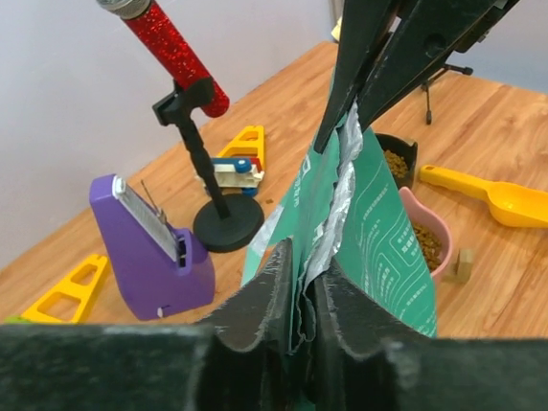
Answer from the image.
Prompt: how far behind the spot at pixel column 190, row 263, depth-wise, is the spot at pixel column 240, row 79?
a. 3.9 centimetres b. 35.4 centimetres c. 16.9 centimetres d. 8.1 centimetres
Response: b

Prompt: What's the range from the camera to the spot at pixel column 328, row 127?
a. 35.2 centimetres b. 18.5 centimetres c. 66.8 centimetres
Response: b

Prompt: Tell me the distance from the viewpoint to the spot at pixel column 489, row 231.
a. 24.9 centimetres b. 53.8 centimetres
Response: b

